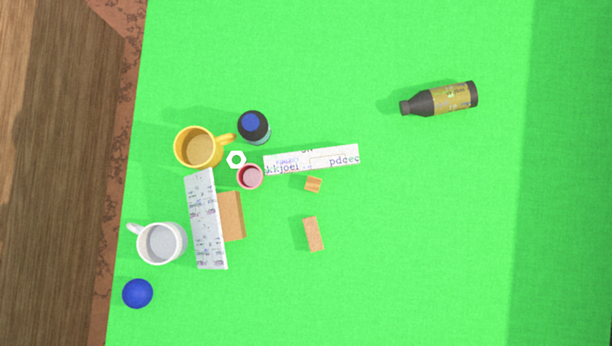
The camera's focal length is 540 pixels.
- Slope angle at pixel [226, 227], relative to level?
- 0 deg
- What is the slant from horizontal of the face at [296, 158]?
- 0 deg
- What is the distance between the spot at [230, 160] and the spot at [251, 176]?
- 5.1 cm
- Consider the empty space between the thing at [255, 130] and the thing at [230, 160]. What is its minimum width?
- 2.1 cm
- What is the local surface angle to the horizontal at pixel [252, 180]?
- 0 deg
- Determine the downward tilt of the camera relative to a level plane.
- 87 deg
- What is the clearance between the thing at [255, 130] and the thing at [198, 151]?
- 0.7 cm
